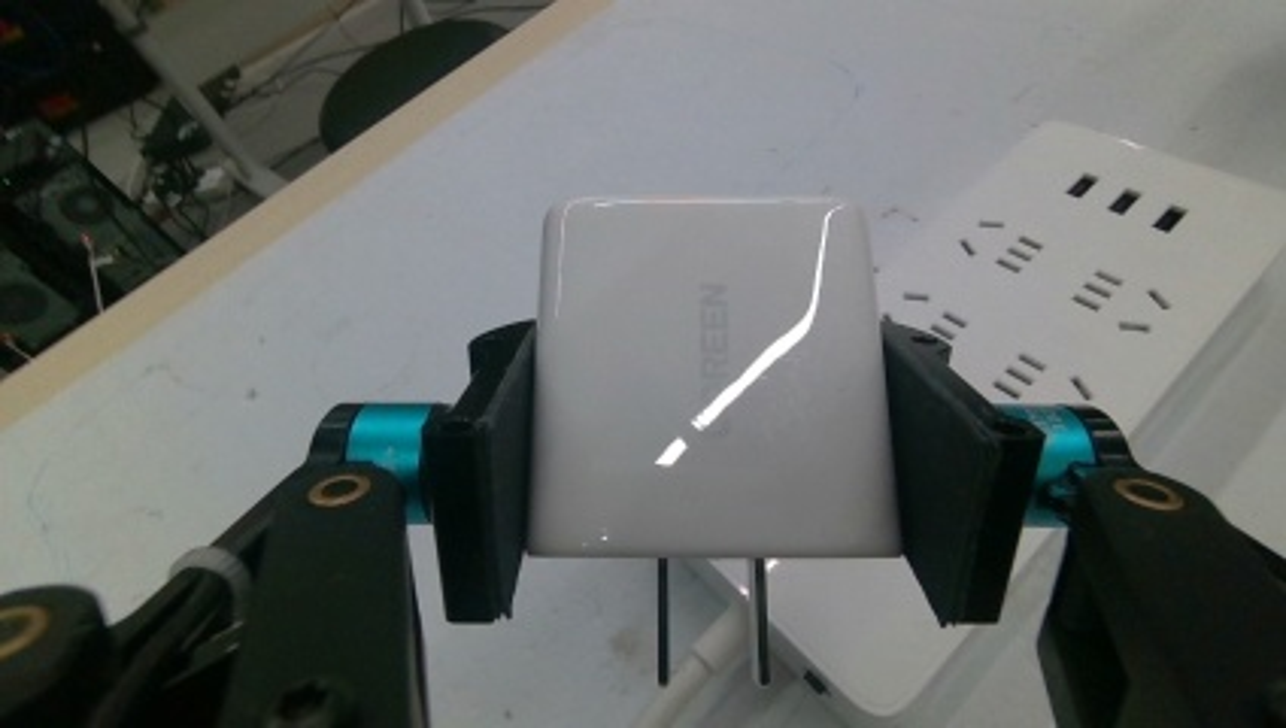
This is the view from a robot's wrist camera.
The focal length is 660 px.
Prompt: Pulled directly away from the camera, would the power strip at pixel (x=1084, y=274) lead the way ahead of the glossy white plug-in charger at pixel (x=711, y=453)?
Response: Yes

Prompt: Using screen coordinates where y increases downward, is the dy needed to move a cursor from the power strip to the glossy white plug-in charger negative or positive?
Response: Positive

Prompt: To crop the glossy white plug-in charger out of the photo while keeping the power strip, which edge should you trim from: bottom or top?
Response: Bottom

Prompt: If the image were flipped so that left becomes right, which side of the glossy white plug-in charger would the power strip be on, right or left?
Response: Left

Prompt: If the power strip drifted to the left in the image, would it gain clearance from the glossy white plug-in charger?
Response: No

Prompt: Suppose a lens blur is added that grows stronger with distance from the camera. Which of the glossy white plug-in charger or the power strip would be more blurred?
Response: The power strip

